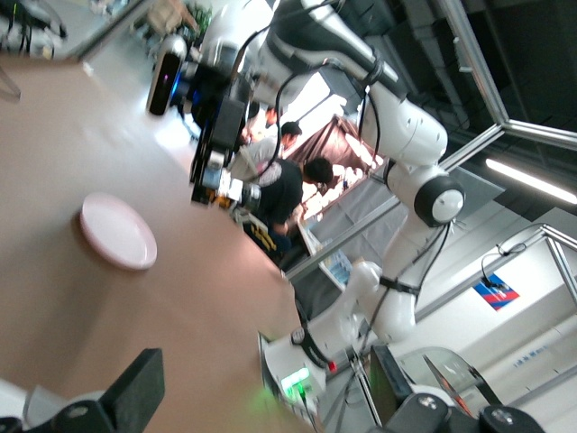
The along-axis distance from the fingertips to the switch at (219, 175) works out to 28 centimeters.
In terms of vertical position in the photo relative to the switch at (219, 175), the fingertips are further down.
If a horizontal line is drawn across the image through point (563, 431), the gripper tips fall above it.
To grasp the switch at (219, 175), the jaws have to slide left.
